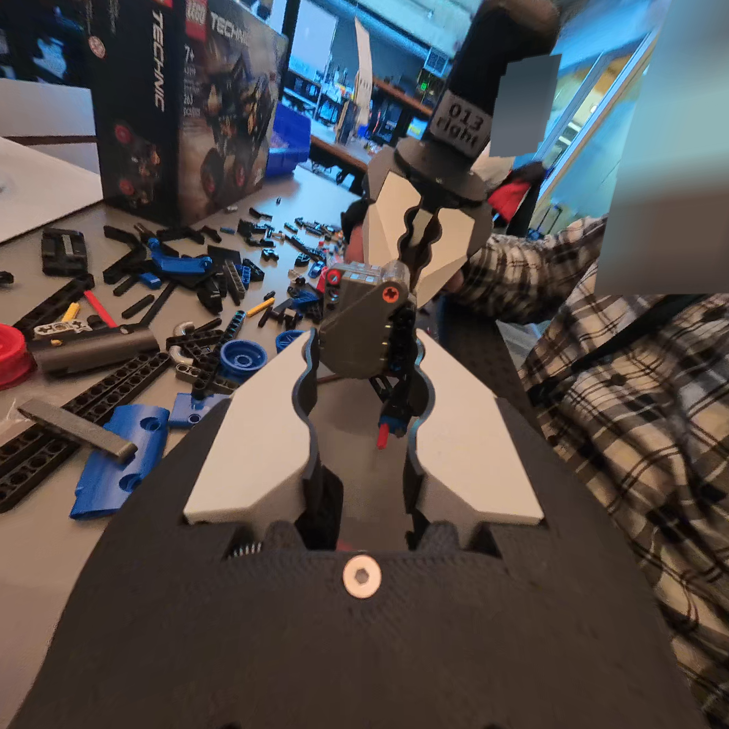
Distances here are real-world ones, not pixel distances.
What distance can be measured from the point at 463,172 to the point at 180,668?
27.1 centimetres

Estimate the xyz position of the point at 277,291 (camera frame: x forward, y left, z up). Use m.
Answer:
(0.319, 0.091, 0.077)

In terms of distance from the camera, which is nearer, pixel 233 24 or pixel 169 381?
pixel 169 381

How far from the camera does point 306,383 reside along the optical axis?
0.333 feet

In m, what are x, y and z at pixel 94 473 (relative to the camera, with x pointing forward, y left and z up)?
(0.137, 0.121, -0.049)

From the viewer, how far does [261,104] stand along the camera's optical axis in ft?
1.300

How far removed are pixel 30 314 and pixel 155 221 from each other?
17.9cm

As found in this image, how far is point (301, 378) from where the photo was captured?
100mm

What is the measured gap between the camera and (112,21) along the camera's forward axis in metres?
0.225

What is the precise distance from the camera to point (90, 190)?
30.5 cm

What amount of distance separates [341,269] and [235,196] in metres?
0.401

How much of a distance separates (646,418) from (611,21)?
232.25 inches

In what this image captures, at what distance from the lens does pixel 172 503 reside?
0.064m

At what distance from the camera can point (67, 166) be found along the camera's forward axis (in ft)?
1.047

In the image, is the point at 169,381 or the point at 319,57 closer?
the point at 169,381

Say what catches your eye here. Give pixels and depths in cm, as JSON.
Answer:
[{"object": "grey block assembly", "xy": [358, 327], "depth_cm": 12.6}, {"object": "grey table", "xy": [276, 205], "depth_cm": 49.4}, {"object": "blue wheel", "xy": [240, 355], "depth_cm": 21.8}]

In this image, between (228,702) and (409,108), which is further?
(409,108)

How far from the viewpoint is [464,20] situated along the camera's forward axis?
4601 millimetres
